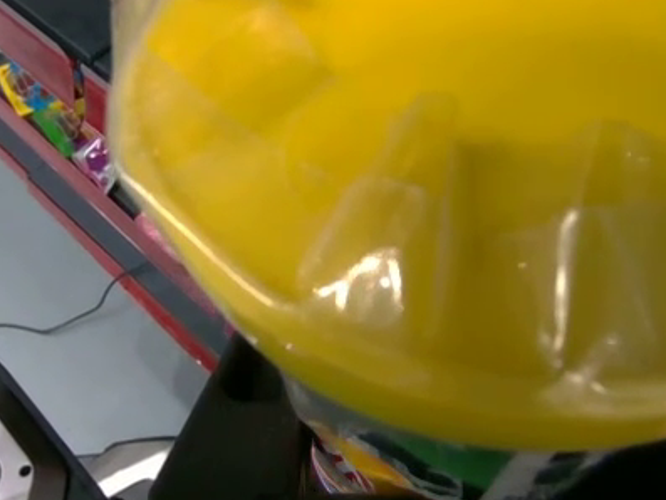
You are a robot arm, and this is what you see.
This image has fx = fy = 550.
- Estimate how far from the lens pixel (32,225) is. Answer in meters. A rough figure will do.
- The camera is 1.40 meters from pixel (32,225).
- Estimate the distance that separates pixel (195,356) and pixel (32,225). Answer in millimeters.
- Just about 578 millimeters.
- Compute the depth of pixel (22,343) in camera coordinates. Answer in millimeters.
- Its depth is about 1280 millimeters.
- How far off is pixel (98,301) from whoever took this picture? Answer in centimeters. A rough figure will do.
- 129 centimeters.
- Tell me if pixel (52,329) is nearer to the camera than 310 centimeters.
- yes
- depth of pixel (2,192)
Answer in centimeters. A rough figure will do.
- It's about 145 centimeters away.
